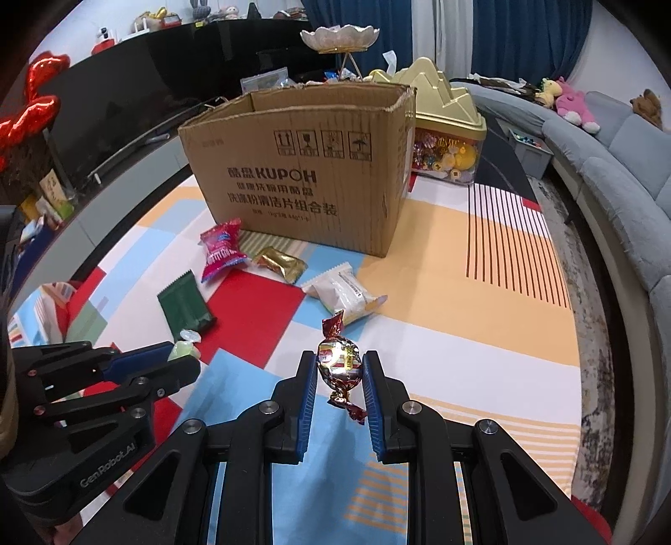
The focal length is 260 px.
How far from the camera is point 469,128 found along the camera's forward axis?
0.889 feet

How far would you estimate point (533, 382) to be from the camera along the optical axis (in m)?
0.165

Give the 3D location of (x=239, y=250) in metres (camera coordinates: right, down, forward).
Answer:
(-0.116, -0.044, 0.283)

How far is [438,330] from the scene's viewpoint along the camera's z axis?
0.207 m

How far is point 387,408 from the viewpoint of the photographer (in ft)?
0.261

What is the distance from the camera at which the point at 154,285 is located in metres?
0.269

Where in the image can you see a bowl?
(339, 40)

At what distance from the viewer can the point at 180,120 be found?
4.004 ft

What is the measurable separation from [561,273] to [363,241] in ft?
0.836

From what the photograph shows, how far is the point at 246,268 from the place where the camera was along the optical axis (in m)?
0.269

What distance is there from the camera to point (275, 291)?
24.6 cm

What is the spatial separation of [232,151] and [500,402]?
1.067ft

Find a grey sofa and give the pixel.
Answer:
(620,176)

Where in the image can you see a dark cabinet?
(125, 97)

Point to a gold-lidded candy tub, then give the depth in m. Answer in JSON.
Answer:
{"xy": [444, 138], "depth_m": 0.307}

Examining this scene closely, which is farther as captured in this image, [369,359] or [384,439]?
[369,359]

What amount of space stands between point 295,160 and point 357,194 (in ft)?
0.198

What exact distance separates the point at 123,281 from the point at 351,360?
1.200 ft

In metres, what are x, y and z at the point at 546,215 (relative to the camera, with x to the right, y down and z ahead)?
(1.019, -0.360, 0.933)

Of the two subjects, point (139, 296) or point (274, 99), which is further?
point (274, 99)

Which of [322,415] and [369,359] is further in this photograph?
[322,415]

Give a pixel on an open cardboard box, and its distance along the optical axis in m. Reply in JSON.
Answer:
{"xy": [302, 167], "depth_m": 0.203}
